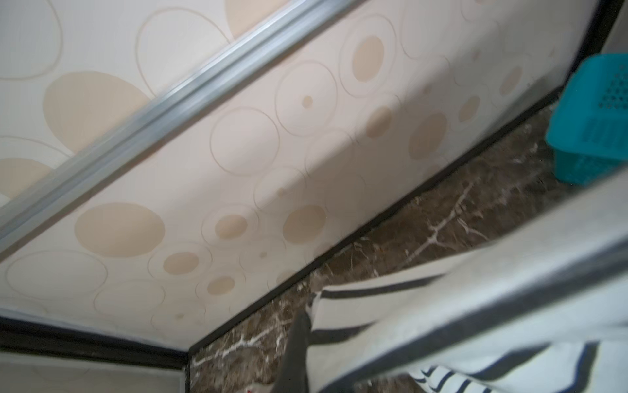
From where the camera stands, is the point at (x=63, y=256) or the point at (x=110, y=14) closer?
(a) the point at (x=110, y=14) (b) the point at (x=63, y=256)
a
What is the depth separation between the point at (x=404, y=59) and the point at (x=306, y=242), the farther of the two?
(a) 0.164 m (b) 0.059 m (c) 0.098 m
a
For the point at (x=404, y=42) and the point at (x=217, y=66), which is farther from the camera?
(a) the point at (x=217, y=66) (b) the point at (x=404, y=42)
b
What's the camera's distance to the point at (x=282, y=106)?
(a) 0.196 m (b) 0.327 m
b
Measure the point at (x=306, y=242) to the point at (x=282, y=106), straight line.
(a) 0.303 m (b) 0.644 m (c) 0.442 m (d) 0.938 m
a
